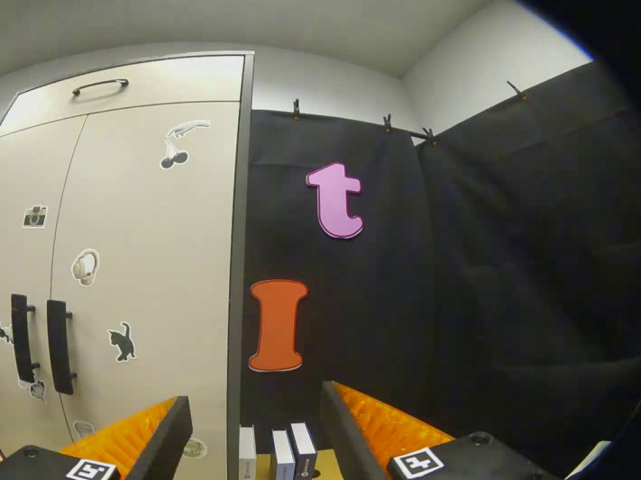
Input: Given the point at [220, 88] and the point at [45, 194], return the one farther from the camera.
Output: point at [220, 88]
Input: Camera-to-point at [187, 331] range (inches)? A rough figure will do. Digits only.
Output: 12
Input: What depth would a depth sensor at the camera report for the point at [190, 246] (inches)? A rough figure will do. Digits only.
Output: 13
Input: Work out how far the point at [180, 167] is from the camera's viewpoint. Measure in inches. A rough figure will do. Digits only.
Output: 14
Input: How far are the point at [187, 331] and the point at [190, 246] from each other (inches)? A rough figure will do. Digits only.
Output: 5
